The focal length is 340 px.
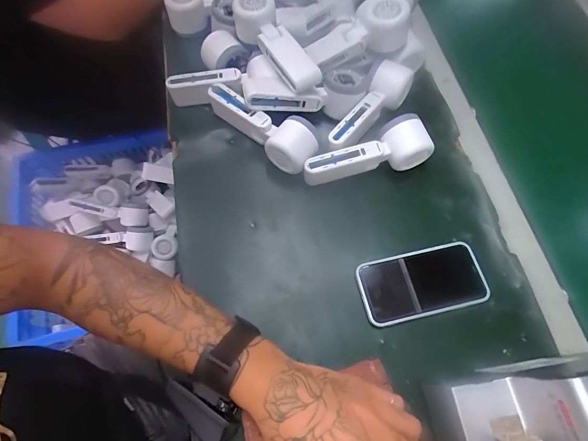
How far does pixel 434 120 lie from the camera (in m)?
0.495

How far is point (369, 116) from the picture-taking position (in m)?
0.452

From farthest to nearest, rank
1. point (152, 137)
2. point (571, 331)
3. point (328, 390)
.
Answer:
point (152, 137), point (571, 331), point (328, 390)

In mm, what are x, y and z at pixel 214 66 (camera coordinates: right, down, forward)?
(-106, -205, 456)

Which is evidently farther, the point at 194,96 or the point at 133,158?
the point at 133,158

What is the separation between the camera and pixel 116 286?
0.305 metres

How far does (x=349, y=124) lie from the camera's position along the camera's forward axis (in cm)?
43.0

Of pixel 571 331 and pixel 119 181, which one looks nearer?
pixel 571 331

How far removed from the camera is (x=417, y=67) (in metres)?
0.498

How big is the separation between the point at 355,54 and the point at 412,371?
396 millimetres

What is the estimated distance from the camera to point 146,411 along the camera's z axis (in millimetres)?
445

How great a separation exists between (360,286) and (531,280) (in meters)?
0.204

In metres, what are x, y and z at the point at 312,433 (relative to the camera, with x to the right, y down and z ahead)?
(0.014, 0.159, 0.255)

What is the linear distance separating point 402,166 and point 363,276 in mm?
152

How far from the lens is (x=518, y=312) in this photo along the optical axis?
395mm

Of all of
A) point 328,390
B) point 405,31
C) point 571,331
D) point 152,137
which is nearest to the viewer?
point 328,390

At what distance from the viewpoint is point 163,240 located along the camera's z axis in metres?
0.763

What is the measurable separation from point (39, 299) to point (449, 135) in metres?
0.517

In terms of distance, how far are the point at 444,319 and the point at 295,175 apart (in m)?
0.252

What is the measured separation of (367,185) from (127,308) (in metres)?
0.312

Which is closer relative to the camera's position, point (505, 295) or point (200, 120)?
point (505, 295)

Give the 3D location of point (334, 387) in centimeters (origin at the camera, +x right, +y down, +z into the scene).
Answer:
(3.3, 13.8, 28.4)

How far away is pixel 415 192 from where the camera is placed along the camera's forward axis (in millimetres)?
457
